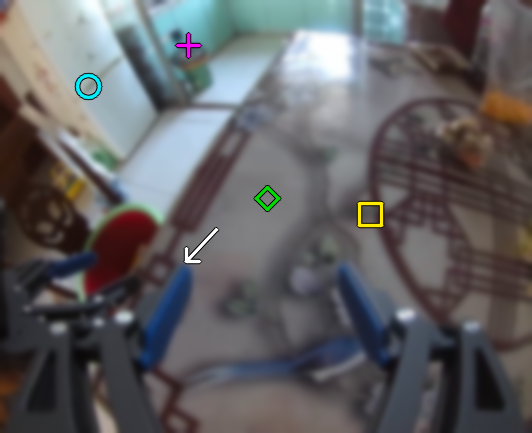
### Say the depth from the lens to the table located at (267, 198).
About 30.4 centimeters

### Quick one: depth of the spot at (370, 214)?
About 27.0 centimeters

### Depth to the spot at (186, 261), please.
About 28.3 centimeters

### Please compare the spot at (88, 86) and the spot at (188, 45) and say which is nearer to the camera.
The spot at (88, 86)

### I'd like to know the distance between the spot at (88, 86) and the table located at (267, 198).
About 151.7 centimeters

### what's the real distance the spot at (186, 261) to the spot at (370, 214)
About 22.2 centimeters

